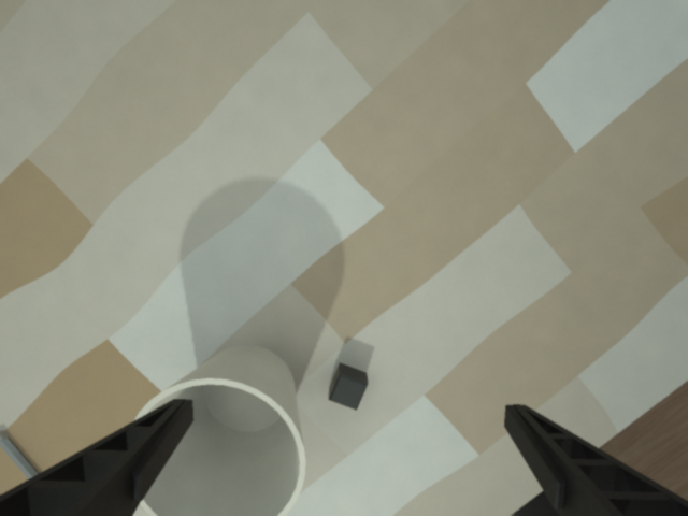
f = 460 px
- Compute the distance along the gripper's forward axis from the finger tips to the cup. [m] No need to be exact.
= 0.16
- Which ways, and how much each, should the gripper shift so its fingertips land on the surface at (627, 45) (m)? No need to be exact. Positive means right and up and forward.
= 0.16, 0.14, 0.18
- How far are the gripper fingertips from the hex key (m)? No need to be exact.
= 0.31
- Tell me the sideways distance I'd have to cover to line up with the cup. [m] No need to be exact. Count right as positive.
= -0.08
